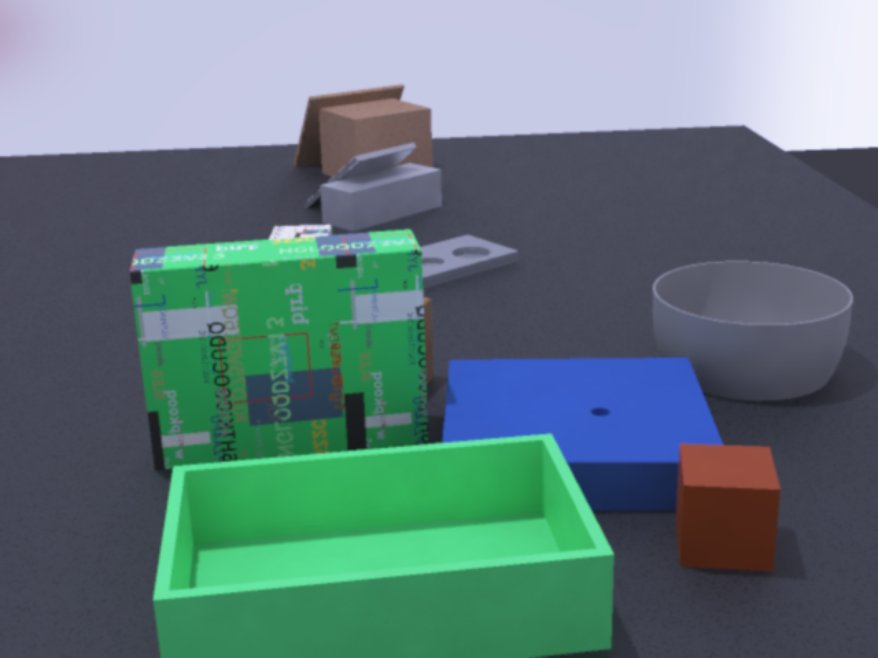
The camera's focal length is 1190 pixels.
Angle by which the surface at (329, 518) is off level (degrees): 90 degrees
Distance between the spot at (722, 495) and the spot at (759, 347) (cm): 19.6 cm
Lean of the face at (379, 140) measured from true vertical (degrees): 0 degrees
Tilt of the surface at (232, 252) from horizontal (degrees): 0 degrees
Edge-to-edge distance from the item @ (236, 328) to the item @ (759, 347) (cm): 16.8 cm
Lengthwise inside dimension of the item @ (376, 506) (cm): 18.1 cm
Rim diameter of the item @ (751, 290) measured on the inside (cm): 12.6 cm
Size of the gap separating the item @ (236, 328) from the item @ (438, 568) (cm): 9.2 cm
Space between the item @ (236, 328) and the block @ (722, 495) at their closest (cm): 16.3 cm
